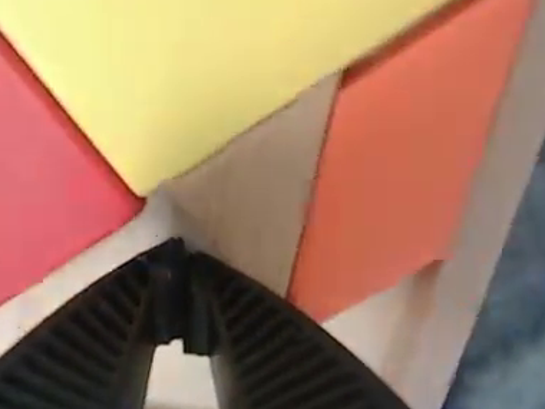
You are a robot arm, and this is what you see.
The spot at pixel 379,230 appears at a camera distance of 11.7 centimeters.
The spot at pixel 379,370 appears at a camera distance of 13.9 centimeters.
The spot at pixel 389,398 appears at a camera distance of 9.2 centimeters.
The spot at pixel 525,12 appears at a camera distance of 10.1 centimeters.
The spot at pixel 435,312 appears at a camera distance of 12.6 centimeters.
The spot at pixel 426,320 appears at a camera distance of 12.7 centimeters.
